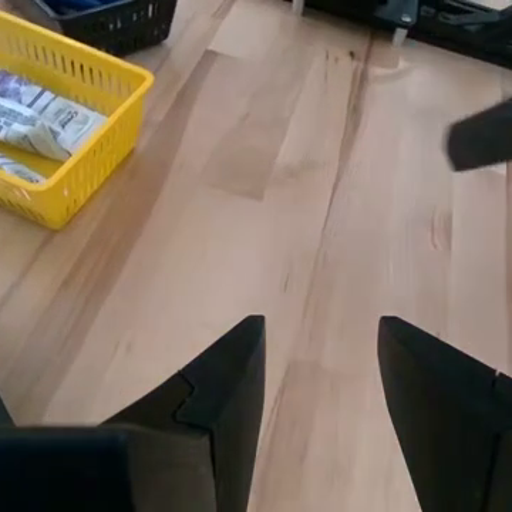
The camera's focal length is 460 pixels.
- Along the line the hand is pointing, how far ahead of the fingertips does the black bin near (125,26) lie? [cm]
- 29.5 centimetres.
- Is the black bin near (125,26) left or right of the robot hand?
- Left.
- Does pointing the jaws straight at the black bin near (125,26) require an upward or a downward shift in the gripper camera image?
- Up.
